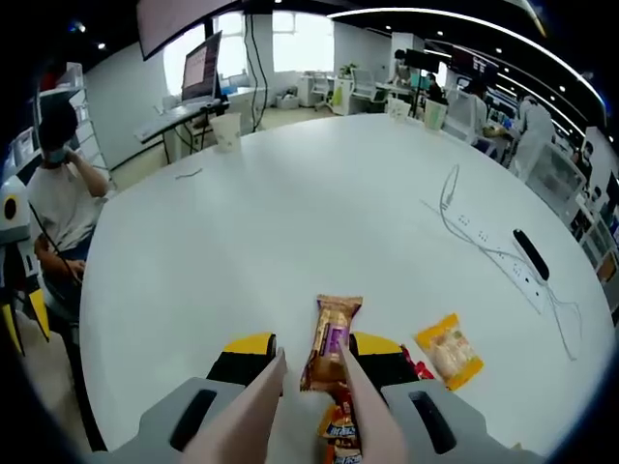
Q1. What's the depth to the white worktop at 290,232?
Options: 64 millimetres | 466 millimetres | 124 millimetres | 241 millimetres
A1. 241 millimetres

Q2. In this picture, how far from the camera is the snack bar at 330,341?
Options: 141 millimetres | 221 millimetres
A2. 141 millimetres

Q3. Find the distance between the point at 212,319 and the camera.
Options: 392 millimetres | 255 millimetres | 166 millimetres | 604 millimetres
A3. 166 millimetres

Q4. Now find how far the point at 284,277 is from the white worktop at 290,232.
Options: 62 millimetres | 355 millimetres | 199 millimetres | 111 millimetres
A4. 62 millimetres

